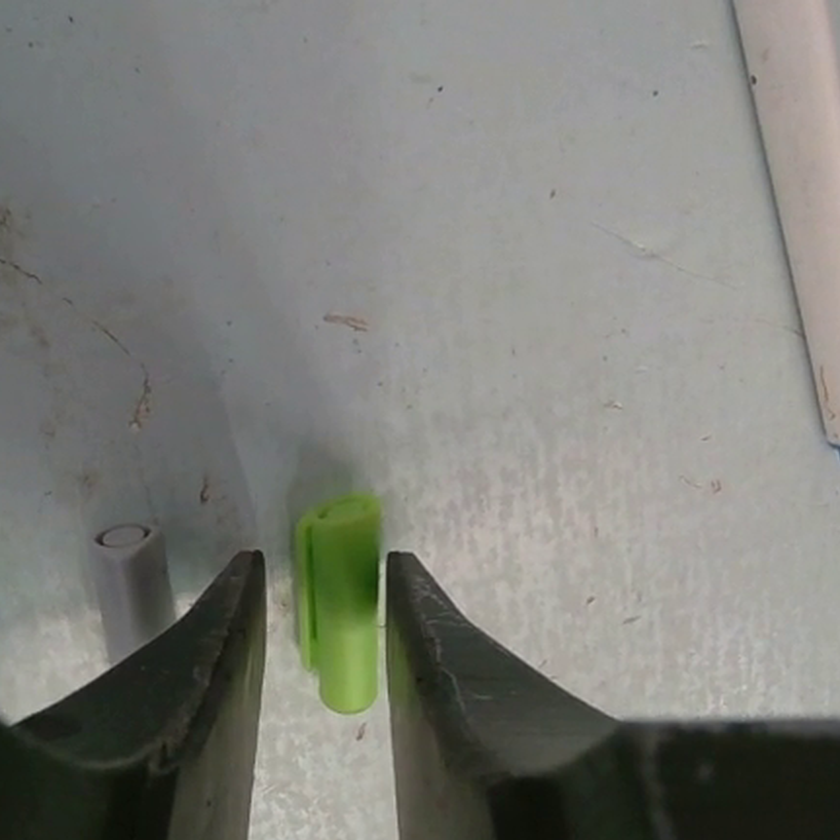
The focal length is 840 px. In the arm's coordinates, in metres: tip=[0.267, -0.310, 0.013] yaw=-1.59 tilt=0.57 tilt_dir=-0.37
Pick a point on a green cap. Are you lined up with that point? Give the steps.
Green cap: at (336, 534)
Where the gripper would land: (325, 569)
Error right in the picture ≈ 0.001 m
Error up in the picture ≈ 0.008 m
Picture right, in the arm's axes = (cos(yaw), sin(yaw)) = (cos(-1.59), sin(-1.59)) = (-0.019, -1.000)
Picture up, in the arm's axes = (-sin(yaw), cos(yaw)) = (1.000, -0.019)
Move = error right · picture right + error up · picture up = 0.001 · (-0.019, -1.000) + 0.008 · (1.000, -0.019) = (0.008, -0.001) m
Goal = tip + move = (0.267, -0.310) + (0.008, -0.001) = (0.275, -0.311) m
Length of the move = √(0.008² + (-0.001)²) = 0.008 m
Lined up (within 0.02 m)? 0.008 < 0.02, so yes
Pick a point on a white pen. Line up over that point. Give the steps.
White pen: at (790, 49)
Where the gripper would land: (325, 569)
Error right in the picture ≈ 0.073 m
Error up in the picture ≈ 0.085 m
Picture right, in the arm's axes = (cos(yaw), sin(yaw)) = (cos(-1.59), sin(-1.59)) = (-0.019, -1.000)
Picture up, in the arm's axes = (-sin(yaw), cos(yaw)) = (1.000, -0.019)
Move = error right · picture right + error up · picture up = 0.073 · (-0.019, -1.000) + 0.085 · (1.000, -0.019) = (0.084, -0.075) m
Goal = tip + move = (0.267, -0.310) + (0.084, -0.075) = (0.351, -0.385) m
Length of the move = √(0.084² + (-0.075)²) = 0.113 m
Lined up before the move (within 0.02 m)? 0.113 ≥ 0.02, so no
